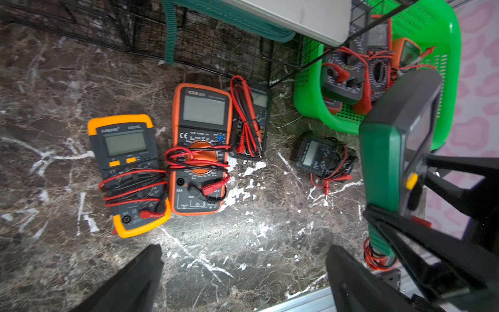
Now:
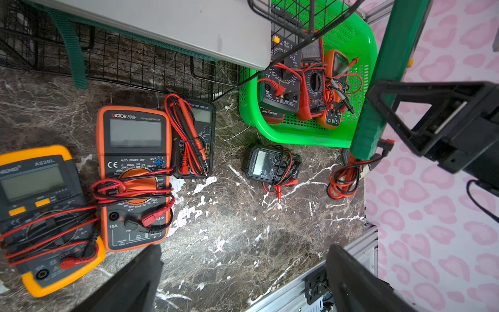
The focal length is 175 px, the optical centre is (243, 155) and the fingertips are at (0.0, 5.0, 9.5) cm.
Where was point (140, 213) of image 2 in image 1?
[200, 183]
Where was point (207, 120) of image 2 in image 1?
[264, 105]
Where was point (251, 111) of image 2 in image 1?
[312, 95]
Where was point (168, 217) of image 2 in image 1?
[223, 192]
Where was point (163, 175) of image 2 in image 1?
[223, 151]
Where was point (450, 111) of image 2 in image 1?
out of view
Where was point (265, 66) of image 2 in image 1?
[341, 41]
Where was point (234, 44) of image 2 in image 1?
[315, 17]
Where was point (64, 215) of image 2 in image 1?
[144, 173]
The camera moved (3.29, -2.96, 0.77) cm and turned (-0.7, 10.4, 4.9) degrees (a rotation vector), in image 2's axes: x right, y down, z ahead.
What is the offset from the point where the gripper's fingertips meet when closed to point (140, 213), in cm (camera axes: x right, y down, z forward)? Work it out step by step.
In image 1: (200, 183)
Lens distortion: small
Corrected for the turn = (200, 183) rotated by (0.7, -10.4, -4.9) degrees = (167, 188)
Shift in x = 167 - 140 = 27 px
Pixels from centre = 167 - 243 = -76 px
Depth = (focal length * move right - pixels from centre * move ahead) / shift = (175 * 3.29 - (-76) * 0.77) / 27 = (575.75 - (-58.52)) / 27 = 634.27 / 27 = 23.5 cm
Right of the camera ≈ -13.9 cm
Down from the camera ≈ 7.3 cm
Offset = (right, down, depth) - fingertips = (-13.9, 7.3, 23.5) - (0.0, 5.0, 9.5) = (-13.9, 2.3, 14.0) cm
Between the fingers? no
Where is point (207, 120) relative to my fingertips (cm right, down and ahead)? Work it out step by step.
In image 1: (264, 105)
Lens distortion: small
Corrected for the turn = (264, 105) rotated by (0.7, -10.4, -4.9) degrees = (228, 103)
Shift in x = 228 - 207 = 21 px
Pixels from centre = 228 - 243 = -15 px
Depth = (focal length * move right - pixels from centre * move ahead) / shift = (175 * 3.29 - (-15) * 0.77) / 21 = (575.75 - (-11.55)) / 21 = 587.3 / 21 = 28.0 cm
Right of the camera ≈ -5.8 cm
Down from the camera ≈ -5.3 cm
Offset = (right, down, depth) - fingertips = (-5.8, -5.3, 28.0) - (0.0, 5.0, 9.5) = (-5.8, -10.3, 18.5) cm
Between the fingers? no
